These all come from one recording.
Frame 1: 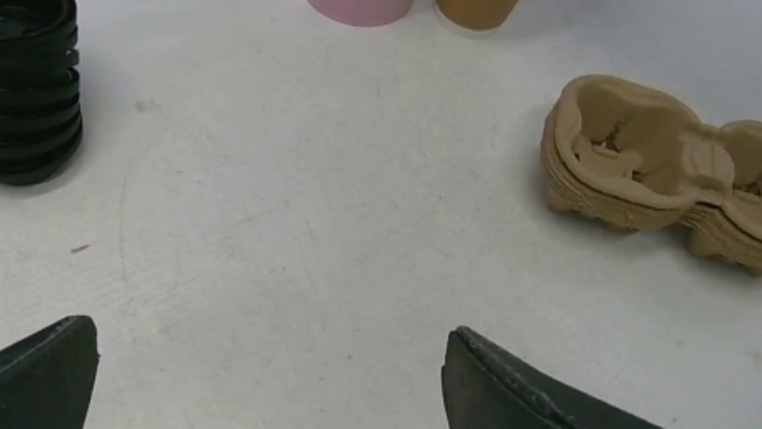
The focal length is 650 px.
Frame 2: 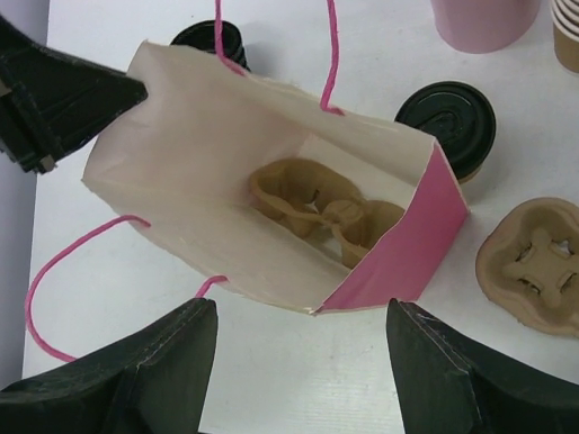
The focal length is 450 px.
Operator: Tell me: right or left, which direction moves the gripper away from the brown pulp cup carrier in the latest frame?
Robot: left
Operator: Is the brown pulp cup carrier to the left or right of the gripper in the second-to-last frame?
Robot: right
